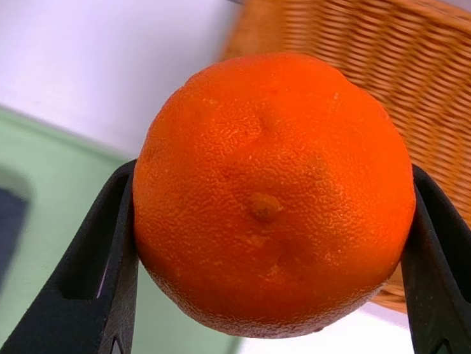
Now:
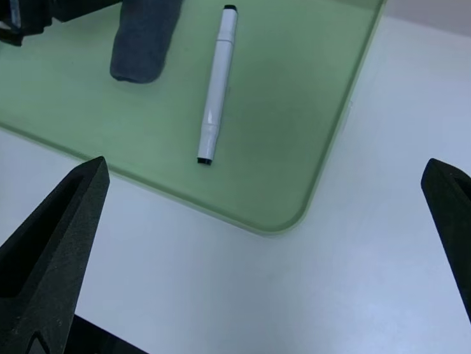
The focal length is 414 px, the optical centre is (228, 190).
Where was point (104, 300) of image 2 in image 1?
out of view
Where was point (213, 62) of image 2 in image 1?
hidden
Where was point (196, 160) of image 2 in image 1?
out of view
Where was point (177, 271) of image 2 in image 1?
out of view
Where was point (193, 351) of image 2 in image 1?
out of view
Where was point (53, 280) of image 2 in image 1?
on the gripper
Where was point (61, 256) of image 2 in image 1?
on the gripper
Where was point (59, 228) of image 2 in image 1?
on the gripper
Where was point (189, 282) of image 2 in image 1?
out of view
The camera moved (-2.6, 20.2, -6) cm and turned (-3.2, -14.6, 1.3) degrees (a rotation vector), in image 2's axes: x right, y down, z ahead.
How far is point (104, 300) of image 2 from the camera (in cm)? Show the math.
Same point in image 1: out of view, so can't triangulate
Estimated depth ≈ 40.0 cm
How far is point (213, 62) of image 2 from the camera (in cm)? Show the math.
Same point in image 1: hidden, so can't triangulate
Estimated depth ≈ 38.4 cm
